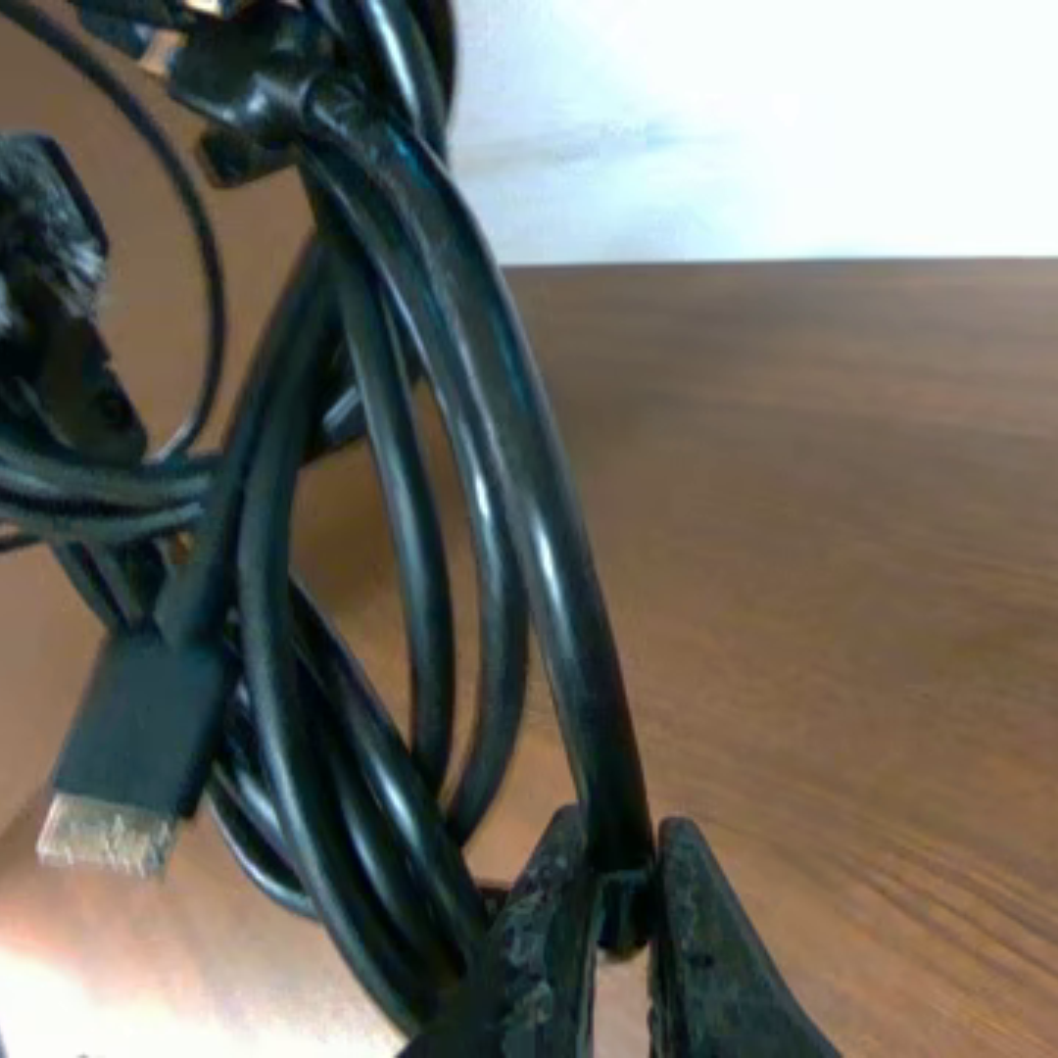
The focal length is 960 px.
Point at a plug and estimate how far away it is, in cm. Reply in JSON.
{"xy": [148, 730], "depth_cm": 11.2}
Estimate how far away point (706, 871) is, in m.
0.080
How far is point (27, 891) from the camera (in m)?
0.788
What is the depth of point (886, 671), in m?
0.496
